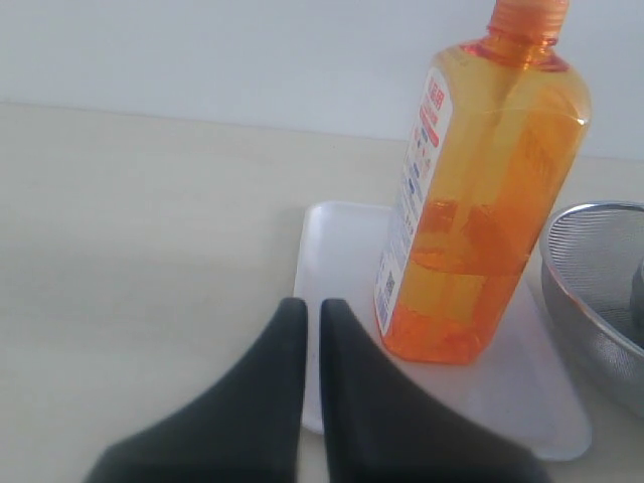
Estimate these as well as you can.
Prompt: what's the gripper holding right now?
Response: nothing, it looks empty

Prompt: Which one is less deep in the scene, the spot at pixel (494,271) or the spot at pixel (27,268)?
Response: Comparing the spot at pixel (494,271) and the spot at pixel (27,268), the smaller distance from the camera belongs to the spot at pixel (494,271).

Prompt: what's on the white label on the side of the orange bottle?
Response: it has lines of small printed text with some red near the top.

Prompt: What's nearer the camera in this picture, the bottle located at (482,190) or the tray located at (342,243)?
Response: In the depth comparison of the bottle located at (482,190) and the tray located at (342,243), the closer one is the bottle.

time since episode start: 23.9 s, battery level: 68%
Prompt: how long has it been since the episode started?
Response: 23.9 s

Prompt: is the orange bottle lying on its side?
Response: no, it's upright

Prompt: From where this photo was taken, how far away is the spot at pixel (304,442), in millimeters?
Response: The z-distance from the camera to the spot at pixel (304,442) is 288 millimeters.

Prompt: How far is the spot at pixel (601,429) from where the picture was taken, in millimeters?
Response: The scene depth at the spot at pixel (601,429) is 311 millimeters.

